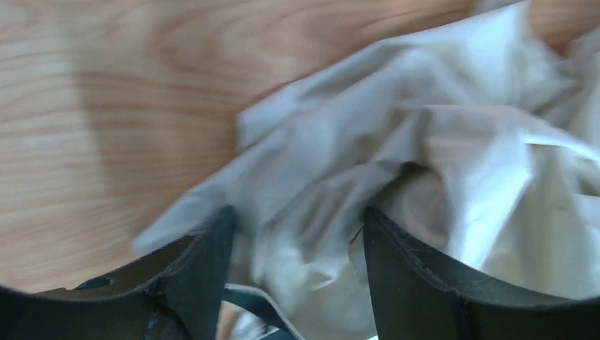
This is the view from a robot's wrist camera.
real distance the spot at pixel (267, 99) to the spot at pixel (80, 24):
2.5 inches
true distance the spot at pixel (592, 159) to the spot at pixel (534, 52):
2.4 inches
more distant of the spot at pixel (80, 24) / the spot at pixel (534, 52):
the spot at pixel (534, 52)
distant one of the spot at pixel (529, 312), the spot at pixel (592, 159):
the spot at pixel (592, 159)
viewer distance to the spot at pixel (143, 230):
5.5 inches
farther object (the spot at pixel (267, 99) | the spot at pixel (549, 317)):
the spot at pixel (267, 99)
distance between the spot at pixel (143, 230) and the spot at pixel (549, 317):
5.3 inches
